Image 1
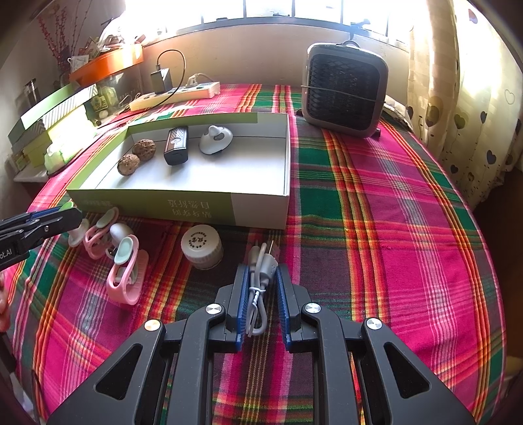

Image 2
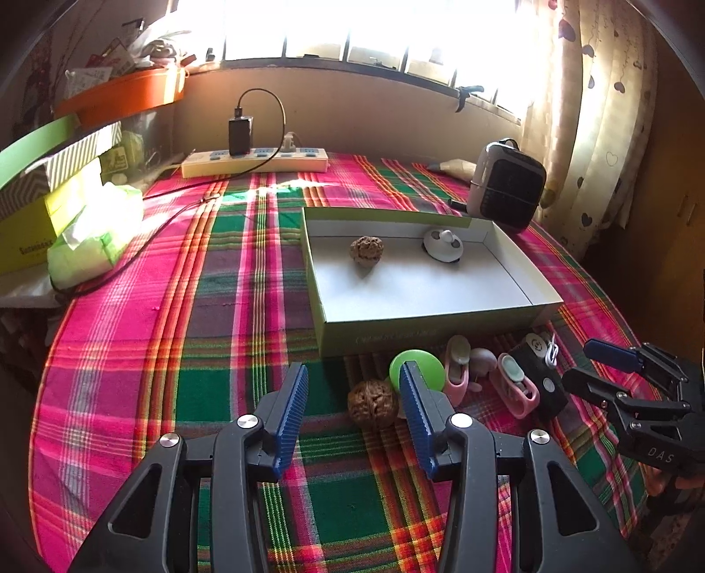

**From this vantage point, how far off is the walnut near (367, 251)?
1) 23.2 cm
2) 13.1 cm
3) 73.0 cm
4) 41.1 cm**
1

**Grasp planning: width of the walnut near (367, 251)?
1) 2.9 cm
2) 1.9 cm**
1

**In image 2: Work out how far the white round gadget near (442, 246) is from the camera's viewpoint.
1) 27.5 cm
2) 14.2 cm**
1

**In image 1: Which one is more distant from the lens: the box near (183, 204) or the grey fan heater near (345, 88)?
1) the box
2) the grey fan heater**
2

